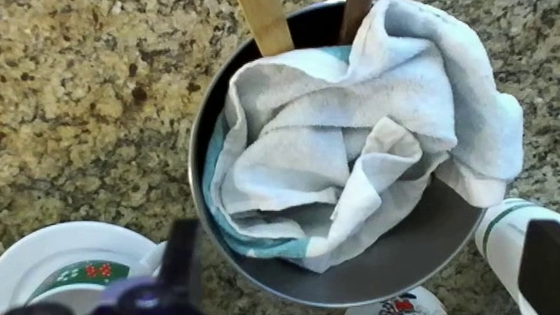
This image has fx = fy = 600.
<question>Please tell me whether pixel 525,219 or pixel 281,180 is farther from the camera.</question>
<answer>pixel 525,219</answer>
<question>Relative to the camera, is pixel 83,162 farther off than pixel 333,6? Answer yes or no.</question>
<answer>yes</answer>
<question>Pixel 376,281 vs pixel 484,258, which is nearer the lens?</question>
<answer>pixel 376,281</answer>
